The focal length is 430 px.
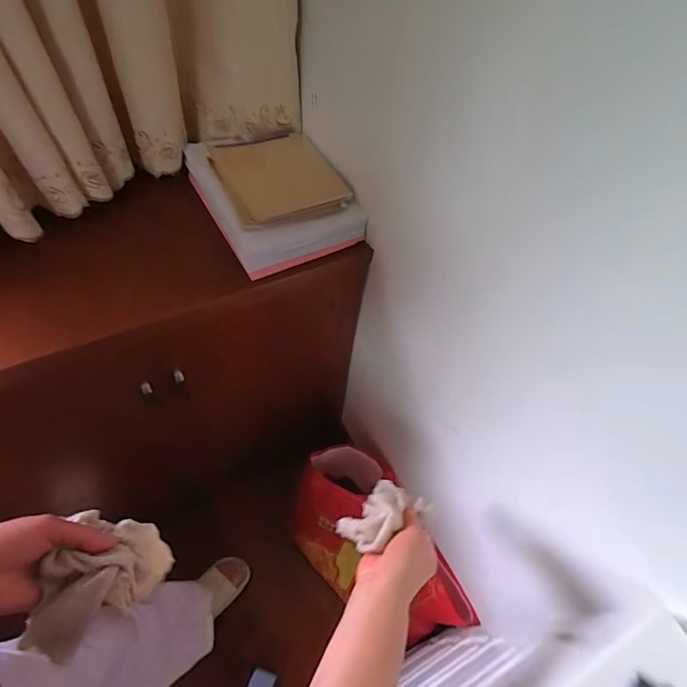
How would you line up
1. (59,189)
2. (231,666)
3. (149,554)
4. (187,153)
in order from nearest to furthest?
1. (149,554)
2. (59,189)
3. (187,153)
4. (231,666)

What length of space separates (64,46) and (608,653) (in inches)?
35.67

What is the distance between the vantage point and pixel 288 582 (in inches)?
43.98

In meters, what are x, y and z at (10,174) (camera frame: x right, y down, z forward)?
(-0.466, -0.237, 0.602)

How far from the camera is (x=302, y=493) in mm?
1028

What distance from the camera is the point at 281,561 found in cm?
114.5

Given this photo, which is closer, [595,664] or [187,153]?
[595,664]

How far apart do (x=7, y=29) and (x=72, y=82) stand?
8.9 cm

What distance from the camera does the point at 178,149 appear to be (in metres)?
0.729

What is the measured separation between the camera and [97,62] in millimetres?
593

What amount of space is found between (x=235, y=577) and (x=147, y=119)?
101.1 cm

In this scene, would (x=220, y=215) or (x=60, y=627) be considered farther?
(x=220, y=215)

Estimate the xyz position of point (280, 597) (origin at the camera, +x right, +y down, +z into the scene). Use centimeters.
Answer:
(-16.1, 64.6, 109.5)

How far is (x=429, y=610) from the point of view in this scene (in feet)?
3.022

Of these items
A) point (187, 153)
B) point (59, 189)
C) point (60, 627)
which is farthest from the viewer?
point (187, 153)

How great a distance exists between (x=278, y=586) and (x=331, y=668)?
0.860 m

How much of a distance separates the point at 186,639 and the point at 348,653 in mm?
694

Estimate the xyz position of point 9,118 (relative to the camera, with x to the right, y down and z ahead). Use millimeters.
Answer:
(-423, -285, 544)

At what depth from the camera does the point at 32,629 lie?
0.359 metres

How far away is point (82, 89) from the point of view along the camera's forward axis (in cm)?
59.3

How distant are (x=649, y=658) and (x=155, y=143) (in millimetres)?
908

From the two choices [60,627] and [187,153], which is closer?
[60,627]

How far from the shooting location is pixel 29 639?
361 mm
